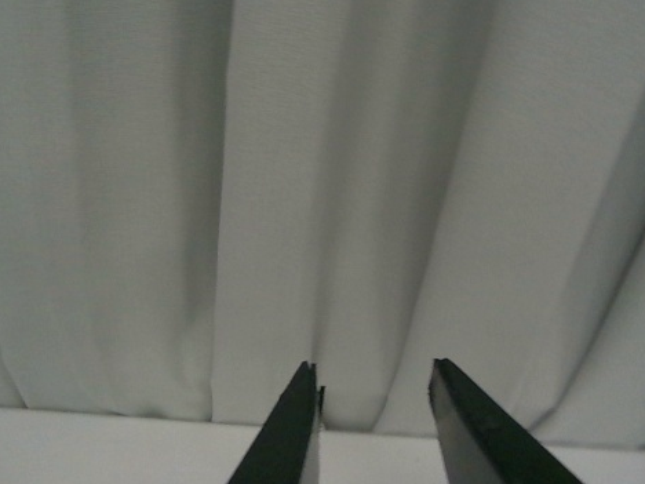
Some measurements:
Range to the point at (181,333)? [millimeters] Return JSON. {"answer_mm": 357}
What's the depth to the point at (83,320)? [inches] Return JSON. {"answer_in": 13.5}
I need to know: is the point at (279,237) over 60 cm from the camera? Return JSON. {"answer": false}
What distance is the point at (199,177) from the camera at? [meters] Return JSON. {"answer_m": 0.296}
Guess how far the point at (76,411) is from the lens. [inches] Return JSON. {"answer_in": 16.2}
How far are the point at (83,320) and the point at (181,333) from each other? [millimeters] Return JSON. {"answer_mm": 62}
